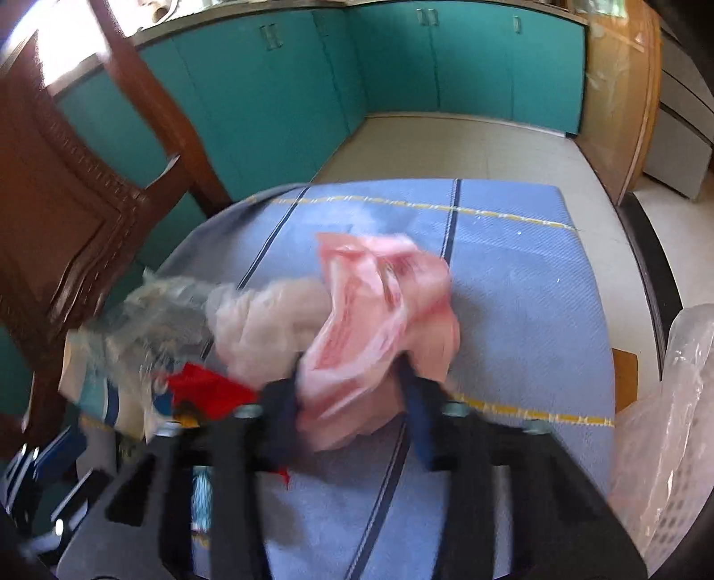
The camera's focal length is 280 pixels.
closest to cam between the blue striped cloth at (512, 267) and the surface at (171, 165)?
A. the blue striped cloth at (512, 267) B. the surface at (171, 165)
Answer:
A. the blue striped cloth at (512, 267)
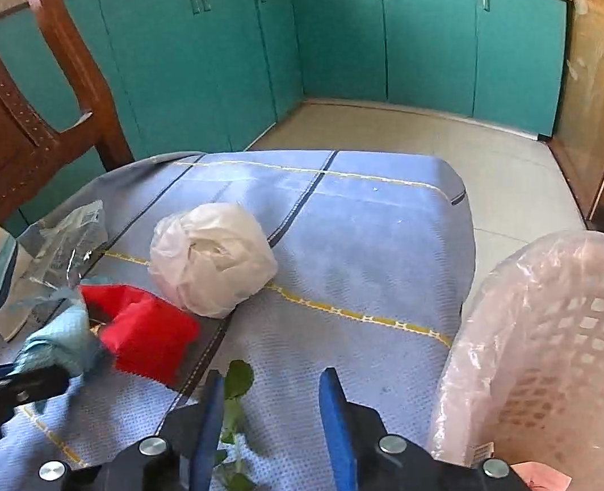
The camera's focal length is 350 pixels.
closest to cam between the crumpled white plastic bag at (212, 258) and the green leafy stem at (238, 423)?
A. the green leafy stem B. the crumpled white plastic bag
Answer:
A. the green leafy stem
